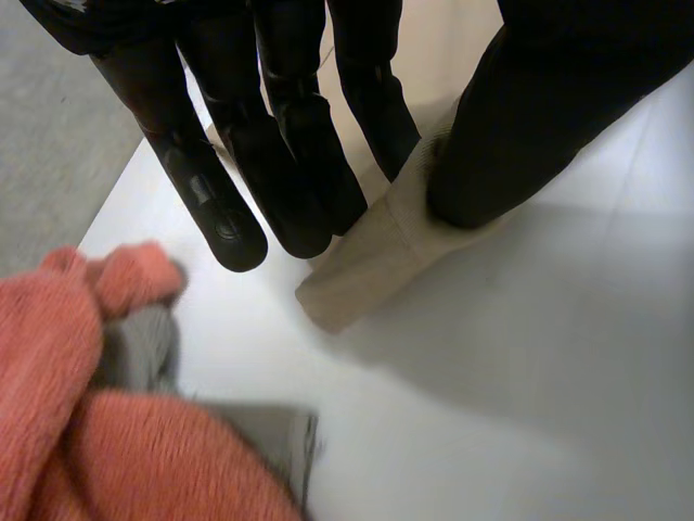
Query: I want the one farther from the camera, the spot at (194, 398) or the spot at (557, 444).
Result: The spot at (194, 398)
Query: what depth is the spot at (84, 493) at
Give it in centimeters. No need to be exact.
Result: Around 13 cm
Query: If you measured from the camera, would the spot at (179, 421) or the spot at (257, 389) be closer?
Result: The spot at (179, 421)
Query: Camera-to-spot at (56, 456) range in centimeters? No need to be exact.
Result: Around 14 cm
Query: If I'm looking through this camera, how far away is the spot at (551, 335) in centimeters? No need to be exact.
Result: Around 11 cm
